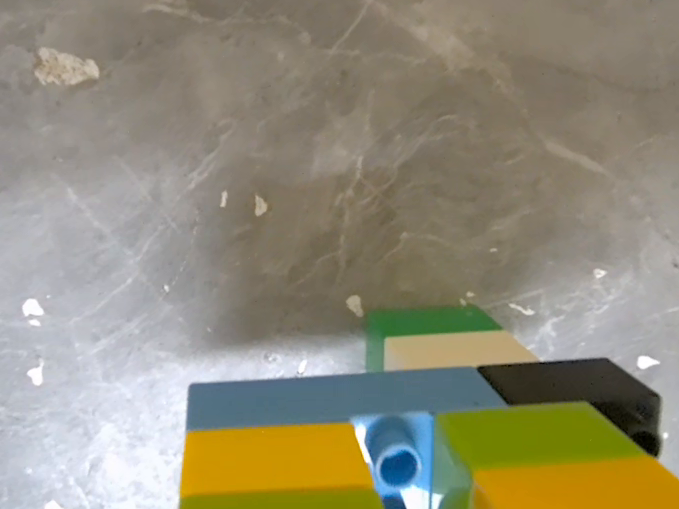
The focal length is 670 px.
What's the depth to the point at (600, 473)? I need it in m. 0.111 m
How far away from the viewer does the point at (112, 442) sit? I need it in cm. 18.1 cm
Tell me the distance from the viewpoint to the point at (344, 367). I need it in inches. 7.5 in
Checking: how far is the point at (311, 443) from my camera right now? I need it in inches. 4.6 in
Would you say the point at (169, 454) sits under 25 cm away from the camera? yes
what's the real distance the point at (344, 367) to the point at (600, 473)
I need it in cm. 8.8 cm
